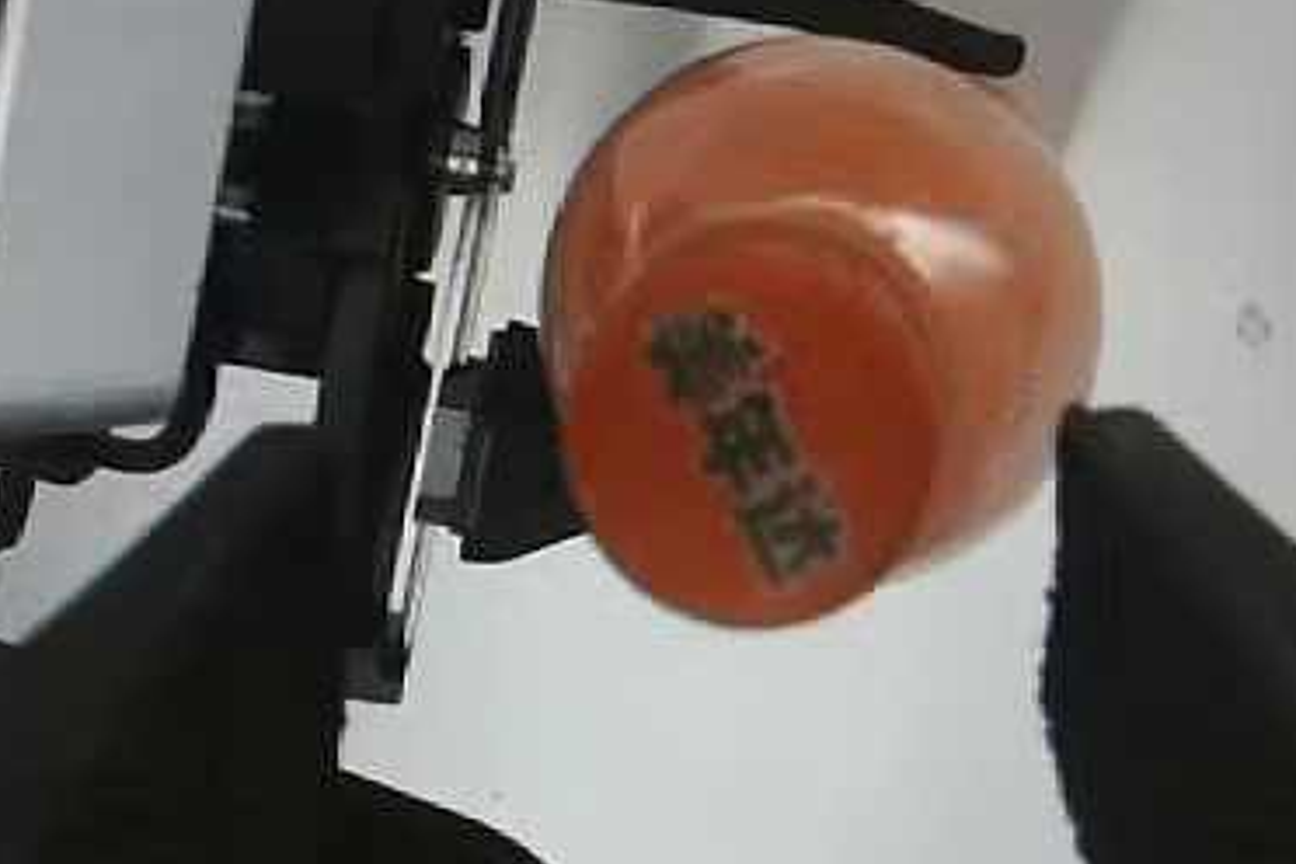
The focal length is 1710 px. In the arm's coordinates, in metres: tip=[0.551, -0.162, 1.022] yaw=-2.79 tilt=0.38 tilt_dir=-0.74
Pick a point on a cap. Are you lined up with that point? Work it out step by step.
Cap: pixel (743, 451)
Where the gripper would land: (713, 525)
Gap right in the image ≈ 0.002 m
Gap up in the image ≈ 0.006 m
Image right, in the arm's axes = (cos(yaw), sin(yaw)) = (cos(-2.79), sin(-2.79)) = (-0.939, -0.344)
Image up, in the arm's axes = (-sin(yaw), cos(yaw)) = (0.344, -0.939)
Move = gap right · image right + gap up · image up = 0.002 · (-0.939, -0.344) + 0.006 · (0.344, -0.939) = (0.000, -0.006) m
Goal = tip + move = (0.551, -0.162) + (0.000, -0.006) = (0.551, -0.168) m
Length of the move = √(0.000² + (-0.006)²) = 0.006 m
Lined up (within 0.02 m)? 0.006 < 0.02, so yes
